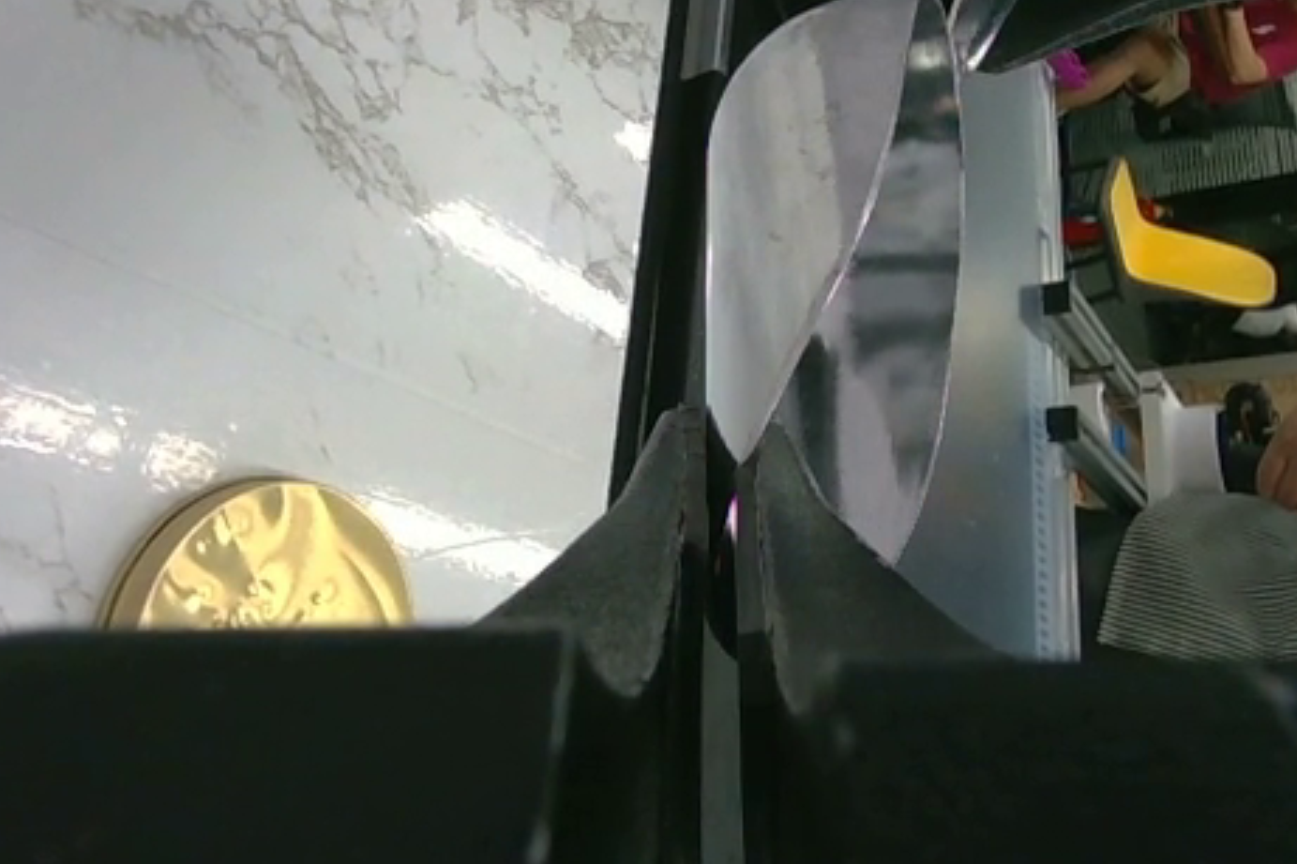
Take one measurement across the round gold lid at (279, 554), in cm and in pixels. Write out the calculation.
True size: about 6.7 cm
Edge pixels: (132, 557), (394, 552)
Size in the image = sqrt((394 - 132)^2 + (557 - 552)^2) = 262 px
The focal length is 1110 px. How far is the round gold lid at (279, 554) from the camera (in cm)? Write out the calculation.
Depth = focal length * true size / size in the image = 1110 * 6.7 / 262 = 28.4 cm
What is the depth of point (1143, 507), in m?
1.04
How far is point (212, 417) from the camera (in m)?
0.27
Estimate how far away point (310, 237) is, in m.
0.31
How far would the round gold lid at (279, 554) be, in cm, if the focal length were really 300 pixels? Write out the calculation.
Depth = focal length * true size / size in the image = 300 * 6.7 / 262 = 7.7 cm
